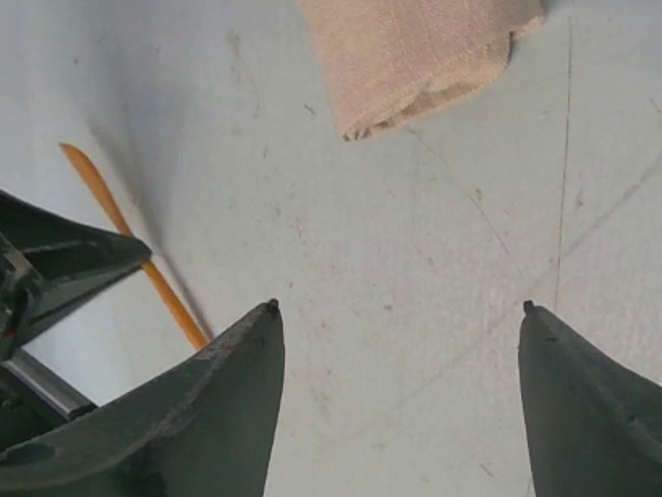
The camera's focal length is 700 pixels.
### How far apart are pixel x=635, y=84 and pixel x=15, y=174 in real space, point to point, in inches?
18 inches

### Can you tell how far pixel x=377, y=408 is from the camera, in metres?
0.31 metres

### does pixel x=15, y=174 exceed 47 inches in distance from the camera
No

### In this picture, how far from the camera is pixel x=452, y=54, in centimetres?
21 centimetres

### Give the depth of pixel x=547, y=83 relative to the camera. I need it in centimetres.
22 centimetres

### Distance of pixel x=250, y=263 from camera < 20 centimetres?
No

